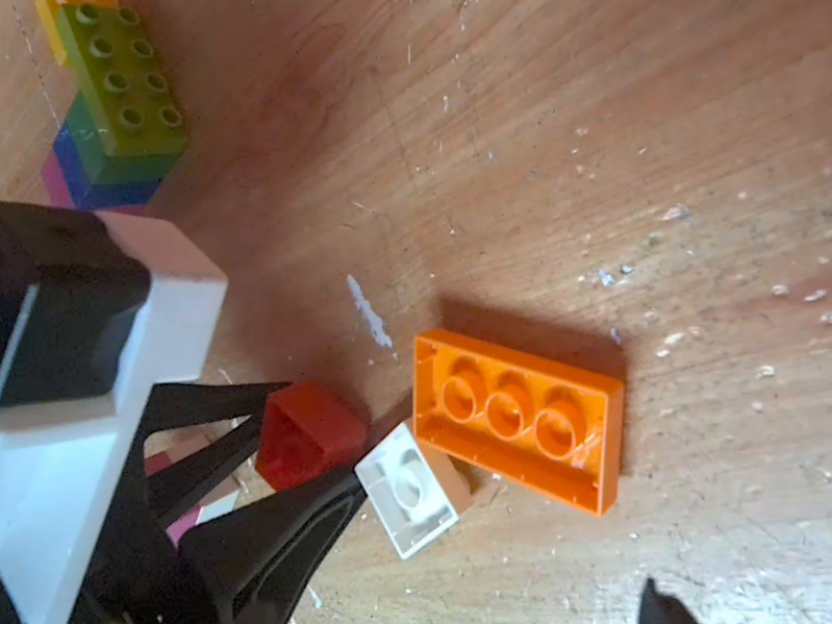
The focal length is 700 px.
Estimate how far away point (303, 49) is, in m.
0.244
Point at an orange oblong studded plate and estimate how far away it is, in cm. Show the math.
Position in the image: (520, 414)
Endpoints: (499, 474), (533, 355)
Apparent span = √((533 - 499)² + (474 - 355)²) = 124 px
Physical span ≈ 3.6 cm
Distance from the camera = focal length · physical span / apparent span = 700 · 3.6 / 124 = 20.3 cm
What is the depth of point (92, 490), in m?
0.171
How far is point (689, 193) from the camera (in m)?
0.167
